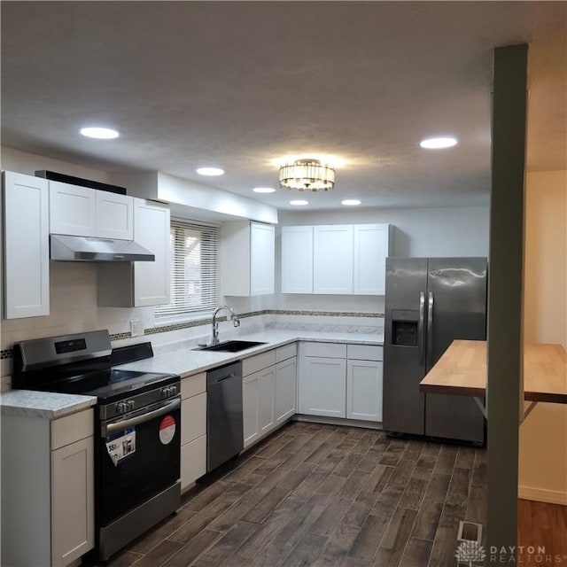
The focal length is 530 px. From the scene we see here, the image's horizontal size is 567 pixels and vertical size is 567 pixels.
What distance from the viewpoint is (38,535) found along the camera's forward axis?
2.60 meters

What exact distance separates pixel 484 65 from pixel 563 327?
8.31 ft

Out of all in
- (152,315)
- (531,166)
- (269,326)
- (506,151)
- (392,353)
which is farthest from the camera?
(269,326)

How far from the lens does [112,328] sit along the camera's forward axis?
12.6 ft

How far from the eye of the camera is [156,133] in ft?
9.08

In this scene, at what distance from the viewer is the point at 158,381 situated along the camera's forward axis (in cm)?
325

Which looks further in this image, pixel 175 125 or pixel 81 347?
pixel 81 347

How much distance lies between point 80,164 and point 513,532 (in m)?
3.24

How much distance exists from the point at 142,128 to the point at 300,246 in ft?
11.3

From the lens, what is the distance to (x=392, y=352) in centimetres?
509

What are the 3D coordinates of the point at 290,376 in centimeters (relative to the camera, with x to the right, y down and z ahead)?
(7, 95, 541)

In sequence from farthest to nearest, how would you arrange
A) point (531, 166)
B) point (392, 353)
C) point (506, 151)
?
point (392, 353), point (531, 166), point (506, 151)

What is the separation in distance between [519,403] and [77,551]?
2274mm

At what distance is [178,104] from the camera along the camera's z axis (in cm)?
229

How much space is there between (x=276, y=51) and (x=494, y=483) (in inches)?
64.2

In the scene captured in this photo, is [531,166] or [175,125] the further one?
[531,166]

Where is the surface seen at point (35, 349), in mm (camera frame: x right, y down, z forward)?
(-1466, 391, 3135)

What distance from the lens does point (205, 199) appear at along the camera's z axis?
439 centimetres

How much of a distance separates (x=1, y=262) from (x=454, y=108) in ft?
7.62

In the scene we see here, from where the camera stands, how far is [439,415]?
4.93 m

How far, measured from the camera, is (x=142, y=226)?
371 cm

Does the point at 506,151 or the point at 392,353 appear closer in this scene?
the point at 506,151

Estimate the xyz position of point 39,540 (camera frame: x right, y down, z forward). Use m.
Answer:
(-1.20, 1.26, 2.60)
